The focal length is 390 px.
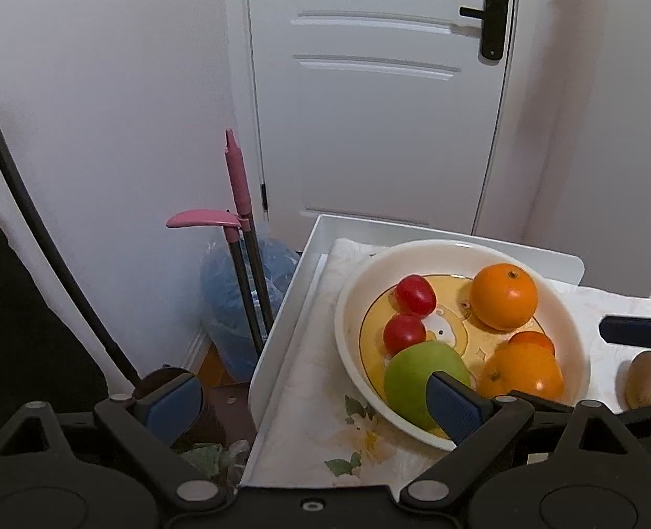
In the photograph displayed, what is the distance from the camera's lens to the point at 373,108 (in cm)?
111.6

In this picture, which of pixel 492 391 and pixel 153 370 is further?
pixel 153 370

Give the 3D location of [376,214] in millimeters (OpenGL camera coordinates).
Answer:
(178, 176, -1364)

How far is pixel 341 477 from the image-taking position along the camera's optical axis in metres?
0.213

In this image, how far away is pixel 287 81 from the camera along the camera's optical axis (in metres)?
1.106

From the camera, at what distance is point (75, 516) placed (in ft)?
0.143

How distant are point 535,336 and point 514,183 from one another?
3.501 feet

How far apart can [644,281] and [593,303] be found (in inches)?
14.84

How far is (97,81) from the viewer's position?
0.573 meters

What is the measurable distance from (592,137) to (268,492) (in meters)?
1.034

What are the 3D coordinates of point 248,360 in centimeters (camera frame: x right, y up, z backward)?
(-19.9, -24.7, -97.7)

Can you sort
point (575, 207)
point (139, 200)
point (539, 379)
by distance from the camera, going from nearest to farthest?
point (539, 379), point (139, 200), point (575, 207)

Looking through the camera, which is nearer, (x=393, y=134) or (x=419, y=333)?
(x=419, y=333)

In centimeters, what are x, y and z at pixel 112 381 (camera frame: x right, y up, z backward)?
(-46.0, -24.7, -73.1)

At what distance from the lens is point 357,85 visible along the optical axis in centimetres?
107.7

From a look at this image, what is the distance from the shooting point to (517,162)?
3.645 ft

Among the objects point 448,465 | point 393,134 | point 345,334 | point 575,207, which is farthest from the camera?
point 393,134

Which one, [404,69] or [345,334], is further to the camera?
[404,69]

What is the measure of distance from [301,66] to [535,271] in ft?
3.221

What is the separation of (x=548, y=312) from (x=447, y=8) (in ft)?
3.113

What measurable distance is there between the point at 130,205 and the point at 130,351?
0.332 meters

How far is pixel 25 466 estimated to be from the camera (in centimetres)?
5.2

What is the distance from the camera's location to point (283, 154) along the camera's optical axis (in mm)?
1280
